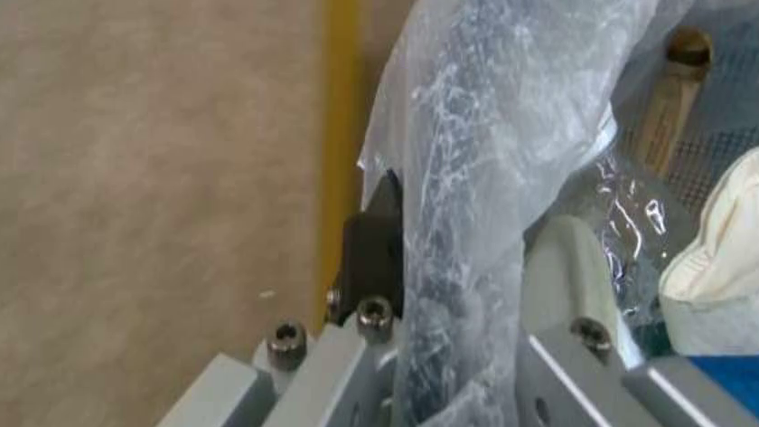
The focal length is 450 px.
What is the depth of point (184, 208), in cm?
51.9
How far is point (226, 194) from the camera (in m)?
0.534
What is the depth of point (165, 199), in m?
0.522
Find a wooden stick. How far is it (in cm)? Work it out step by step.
Pixel: (669, 97)
Edge pixels: (650, 92), (691, 107)
Apparent size = √((691 − 650)² + (107 − 92)²) = 44 px
Actual size ≈ 1.7 cm
Distance from the camera = focal length × actual size / apparent size = 450 × 1.7 / 44 = 17.4 cm
